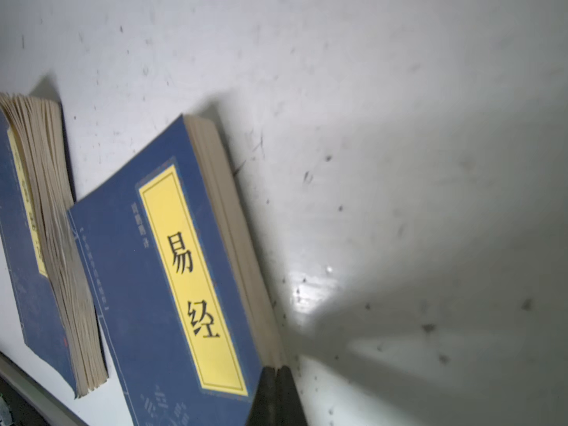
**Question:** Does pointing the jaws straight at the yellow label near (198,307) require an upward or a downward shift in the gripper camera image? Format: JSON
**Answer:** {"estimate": "up"}

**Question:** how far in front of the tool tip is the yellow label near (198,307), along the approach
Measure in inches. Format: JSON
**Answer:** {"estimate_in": 0.9}

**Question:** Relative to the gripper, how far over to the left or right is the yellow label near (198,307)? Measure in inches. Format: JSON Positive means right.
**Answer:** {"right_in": -1.2}

